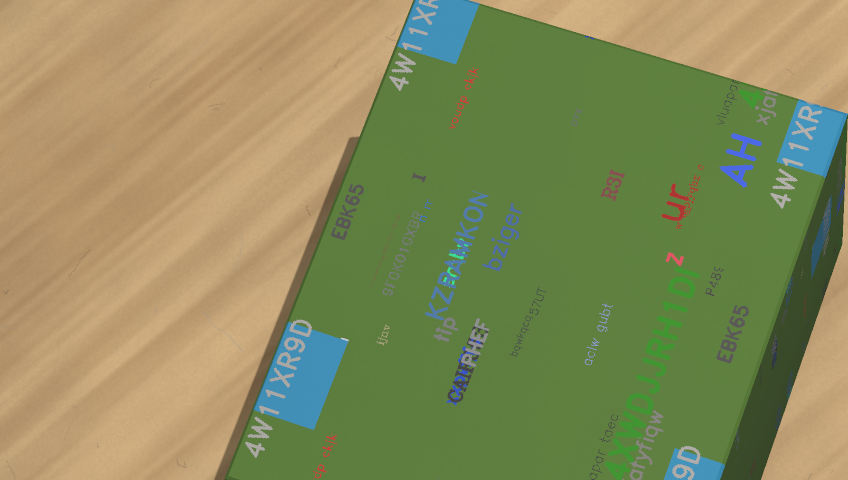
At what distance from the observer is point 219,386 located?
0.85 m

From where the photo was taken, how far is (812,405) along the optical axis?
829 millimetres

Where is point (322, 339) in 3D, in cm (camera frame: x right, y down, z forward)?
(-2.4, 2.3, 74.7)

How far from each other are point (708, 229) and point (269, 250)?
158mm

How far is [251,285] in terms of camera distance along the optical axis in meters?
0.86

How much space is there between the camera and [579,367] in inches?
29.05

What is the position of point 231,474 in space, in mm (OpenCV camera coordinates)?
(-45, 55, 739)

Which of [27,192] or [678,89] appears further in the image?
[27,192]

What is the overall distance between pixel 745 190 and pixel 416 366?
0.289 ft

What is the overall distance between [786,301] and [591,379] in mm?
51

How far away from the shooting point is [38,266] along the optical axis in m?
0.87

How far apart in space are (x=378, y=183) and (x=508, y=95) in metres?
0.04

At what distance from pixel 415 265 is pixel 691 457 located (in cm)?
8.0

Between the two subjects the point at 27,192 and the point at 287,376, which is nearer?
the point at 287,376

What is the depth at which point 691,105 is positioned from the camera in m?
0.76

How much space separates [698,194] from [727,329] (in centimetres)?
3.4

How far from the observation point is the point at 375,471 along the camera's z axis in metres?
0.73

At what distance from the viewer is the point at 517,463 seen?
73.2cm

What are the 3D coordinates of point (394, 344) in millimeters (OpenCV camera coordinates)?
(-7, 25, 745)

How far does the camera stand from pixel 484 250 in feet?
2.46
